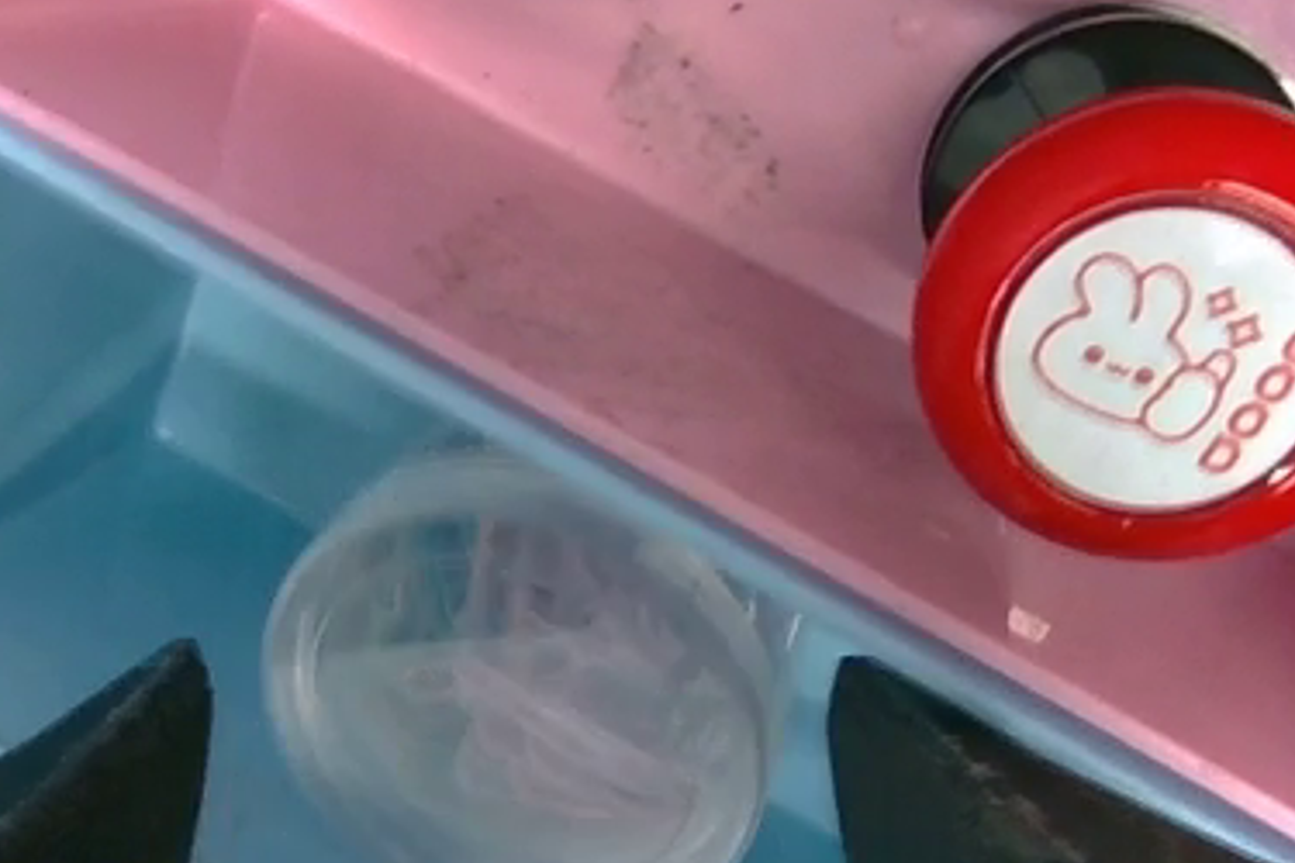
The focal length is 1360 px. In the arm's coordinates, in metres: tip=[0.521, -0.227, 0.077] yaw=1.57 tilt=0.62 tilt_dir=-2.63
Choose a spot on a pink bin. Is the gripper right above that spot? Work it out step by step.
Pink bin: pixel (581, 146)
Spot straight below the gripper: (539, 669)
Gap right in the image: about -0.011 m, ignoring height (the point only appears right of the landing spot because of the viewpoint)
Gap up in the image: about 0.052 m
Image right, in the arm's axes = (cos(yaw), sin(yaw)) = (cos(1.57), sin(1.57)) = (0.001, 1.000)
Image up, in the arm's axes = (-sin(yaw), cos(yaw)) = (-1.000, 0.001)
Move = gap right * image right + gap up * image up = -0.011 * (0.001, 1.000) + 0.052 * (-1.000, 0.001) = (-0.052, -0.011) m
Target = tip + move = (0.521, -0.227) + (-0.052, -0.011) = (0.469, -0.238) m
Length of the move = sqrt((-0.052)^2 + (-0.011)^2) = 0.053 m
Lined up (within 0.02 m)? 0.053 >= 0.02, so no
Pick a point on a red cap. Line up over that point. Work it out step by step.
Red cap: pixel (1172, 295)
Spot straight below the gripper: (539, 669)
Gap right in the image: about 0.056 m
Gap up in the image: about 0.050 m
Image right, in the arm's axes = (cos(yaw), sin(yaw)) = (cos(1.57), sin(1.57)) = (0.001, 1.000)
Image up, in the arm's axes = (-sin(yaw), cos(yaw)) = (-1.000, 0.001)
Move = gap right * image right + gap up * image up = 0.056 * (0.001, 1.000) + 0.050 * (-1.000, 0.001) = (-0.050, 0.056) m
Target = tip + move = (0.521, -0.227) + (-0.050, 0.056) = (0.471, -0.171) m
Length of the move = sqrt((-0.050)^2 + 0.056^2) = 0.075 m
Lined up to begin with (within 0.02 m)? 0.075 >= 0.02, so no
